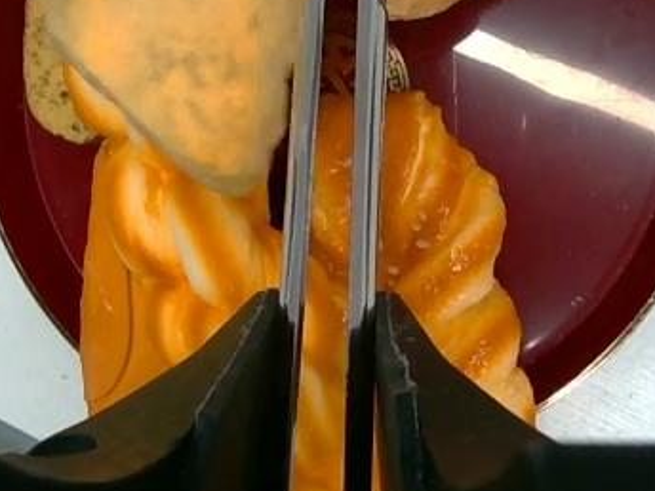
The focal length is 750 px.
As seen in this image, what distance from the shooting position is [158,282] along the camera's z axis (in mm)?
263

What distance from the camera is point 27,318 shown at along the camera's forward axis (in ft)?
1.183

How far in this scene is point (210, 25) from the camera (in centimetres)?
19.4

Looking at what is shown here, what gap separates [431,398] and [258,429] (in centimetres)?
3.6

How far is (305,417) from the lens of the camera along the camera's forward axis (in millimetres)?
241

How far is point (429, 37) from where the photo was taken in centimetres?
29.7

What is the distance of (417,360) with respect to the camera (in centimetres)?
10.6

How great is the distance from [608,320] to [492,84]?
0.340 ft

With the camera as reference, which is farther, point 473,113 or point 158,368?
point 473,113

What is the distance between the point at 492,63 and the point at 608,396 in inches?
5.74

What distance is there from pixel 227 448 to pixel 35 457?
0.093ft

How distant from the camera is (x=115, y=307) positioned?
28.4 cm

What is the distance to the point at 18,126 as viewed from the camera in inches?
13.27

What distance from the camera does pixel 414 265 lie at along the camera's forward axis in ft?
0.867

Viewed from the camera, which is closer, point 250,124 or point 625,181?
point 250,124

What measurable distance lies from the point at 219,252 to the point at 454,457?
18.0 cm

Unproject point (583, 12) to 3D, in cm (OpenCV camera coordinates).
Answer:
(10.0, -9.1, 28.3)

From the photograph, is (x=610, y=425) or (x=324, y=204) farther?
(x=610, y=425)

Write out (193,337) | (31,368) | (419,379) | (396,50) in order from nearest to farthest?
(419,379) → (193,337) → (396,50) → (31,368)

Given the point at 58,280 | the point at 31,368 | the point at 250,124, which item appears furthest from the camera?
the point at 31,368

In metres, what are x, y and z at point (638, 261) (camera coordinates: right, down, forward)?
(0.122, 0.006, 0.287)

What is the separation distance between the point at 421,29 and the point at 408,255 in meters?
0.096

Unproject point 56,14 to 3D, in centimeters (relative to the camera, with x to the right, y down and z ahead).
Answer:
(-7.9, -6.7, 21.8)
